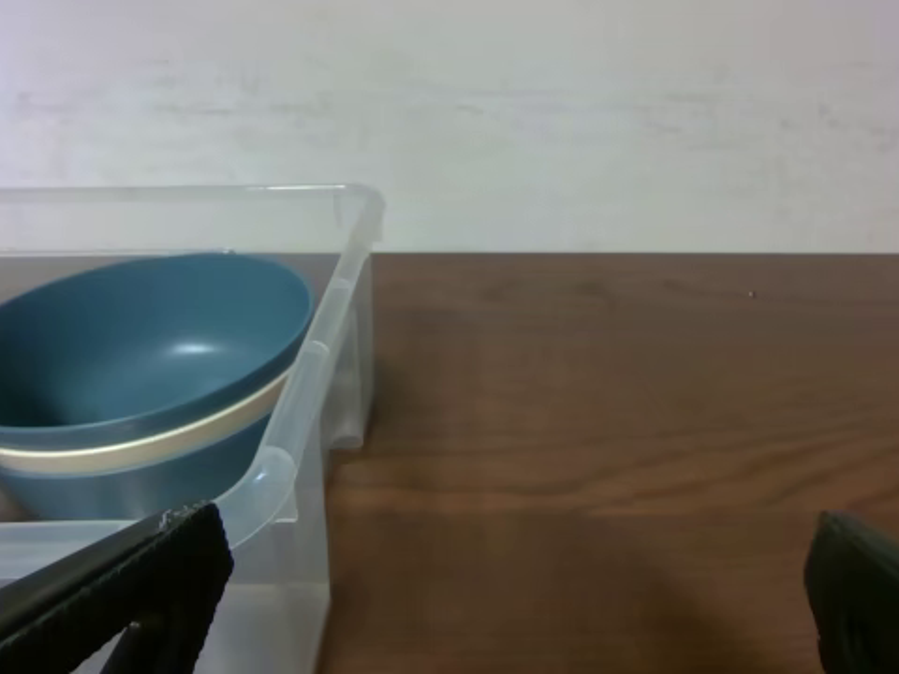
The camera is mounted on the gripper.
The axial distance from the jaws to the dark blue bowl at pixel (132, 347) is 0.25 meters.
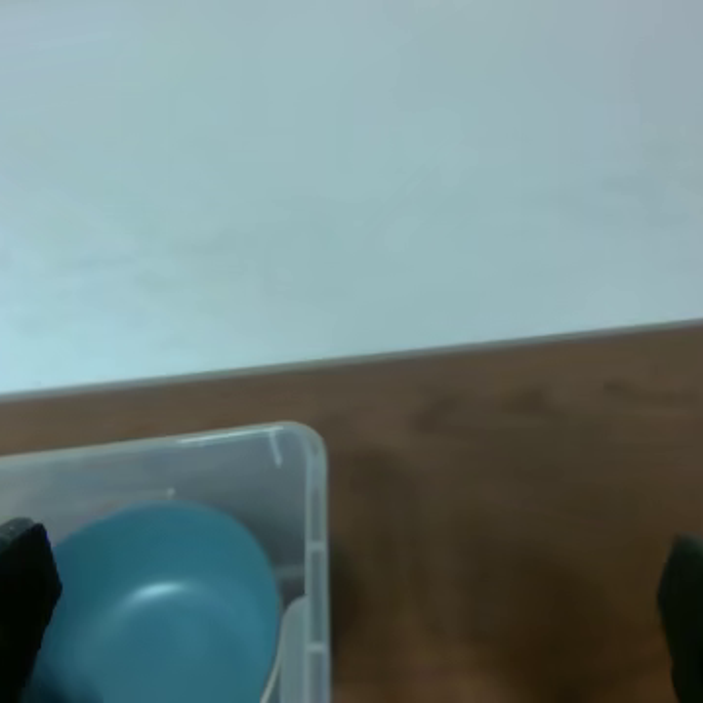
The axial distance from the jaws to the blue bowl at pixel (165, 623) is 0.22 meters.
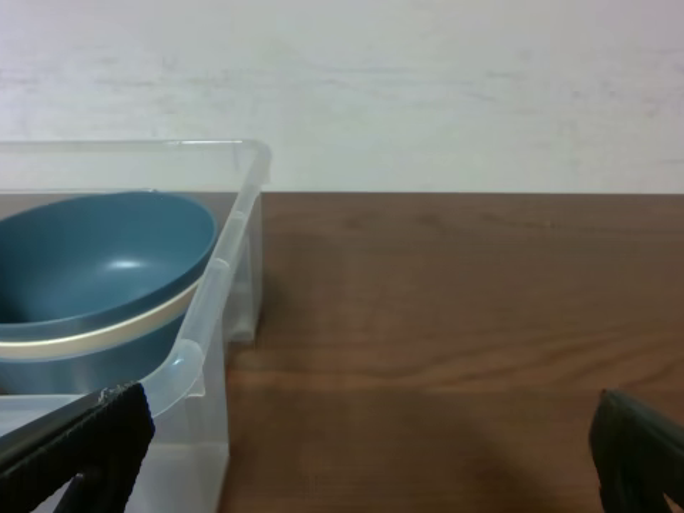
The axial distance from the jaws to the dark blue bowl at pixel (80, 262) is 0.25 meters.
